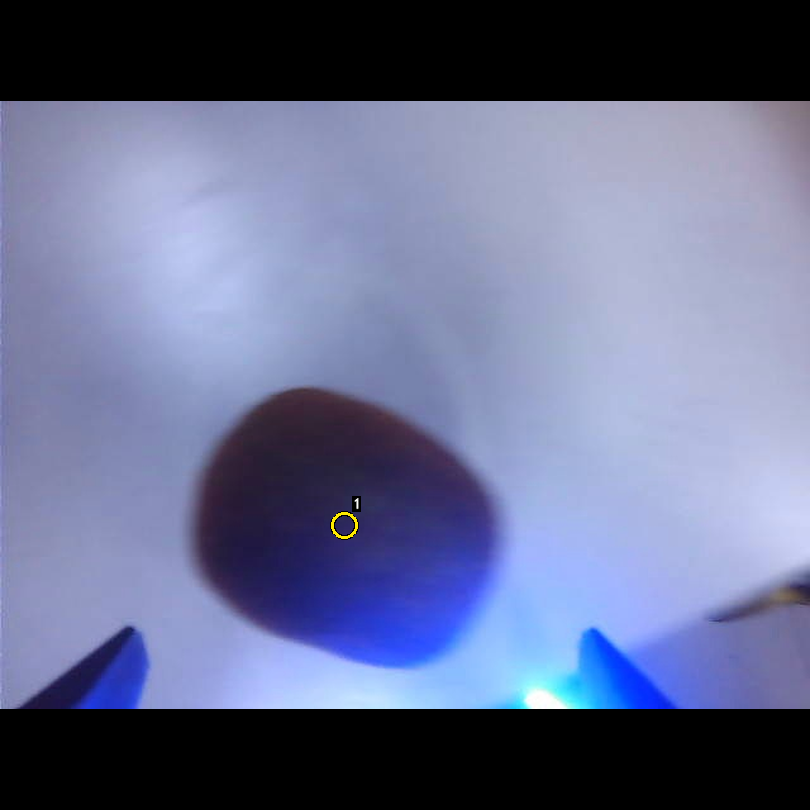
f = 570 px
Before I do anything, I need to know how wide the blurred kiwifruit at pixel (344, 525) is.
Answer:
8.8 centimeters
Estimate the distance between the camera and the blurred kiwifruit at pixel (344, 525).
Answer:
16.6 centimeters
